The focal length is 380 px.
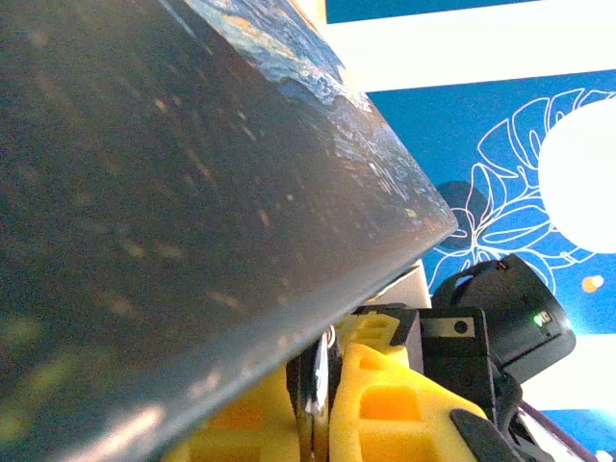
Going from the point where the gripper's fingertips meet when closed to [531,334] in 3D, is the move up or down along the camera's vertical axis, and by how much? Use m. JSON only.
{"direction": "down", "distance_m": 0.031}

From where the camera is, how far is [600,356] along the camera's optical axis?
2.023ft

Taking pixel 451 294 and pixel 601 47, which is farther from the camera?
pixel 601 47

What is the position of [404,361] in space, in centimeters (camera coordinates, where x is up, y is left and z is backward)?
(-4.5, -3.2, -12.7)

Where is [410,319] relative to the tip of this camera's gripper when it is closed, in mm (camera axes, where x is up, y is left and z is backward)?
(-2, -40, -61)

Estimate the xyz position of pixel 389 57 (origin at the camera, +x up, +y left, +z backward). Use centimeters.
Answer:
(27.1, -12.7, -59.4)

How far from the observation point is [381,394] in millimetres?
71

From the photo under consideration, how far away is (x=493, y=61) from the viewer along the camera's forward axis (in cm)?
58.5

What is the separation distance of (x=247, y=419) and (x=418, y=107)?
24.03 inches

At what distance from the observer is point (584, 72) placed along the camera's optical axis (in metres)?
0.579

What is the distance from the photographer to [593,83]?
579 mm

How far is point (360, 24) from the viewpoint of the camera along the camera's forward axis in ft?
1.943

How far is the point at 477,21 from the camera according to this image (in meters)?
0.580

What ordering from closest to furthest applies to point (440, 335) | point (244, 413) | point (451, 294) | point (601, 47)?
point (244, 413) → point (440, 335) → point (451, 294) → point (601, 47)

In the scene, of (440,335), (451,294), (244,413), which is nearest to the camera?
(244,413)

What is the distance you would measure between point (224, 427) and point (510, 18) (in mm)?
706

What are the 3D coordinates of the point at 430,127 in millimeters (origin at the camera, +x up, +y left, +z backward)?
(161, -194, -601)

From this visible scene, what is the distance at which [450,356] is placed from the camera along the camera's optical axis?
7.00 inches

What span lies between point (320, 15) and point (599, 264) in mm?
599

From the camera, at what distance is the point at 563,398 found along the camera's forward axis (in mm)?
626

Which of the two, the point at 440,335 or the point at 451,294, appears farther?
the point at 451,294

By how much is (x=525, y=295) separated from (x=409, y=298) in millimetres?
84

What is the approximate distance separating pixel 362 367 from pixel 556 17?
0.708 metres

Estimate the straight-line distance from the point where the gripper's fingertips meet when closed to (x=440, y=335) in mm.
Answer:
109

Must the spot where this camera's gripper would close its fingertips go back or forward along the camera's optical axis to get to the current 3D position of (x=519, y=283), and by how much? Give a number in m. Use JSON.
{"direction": "forward", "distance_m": 0.140}

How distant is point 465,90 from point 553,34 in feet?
0.508
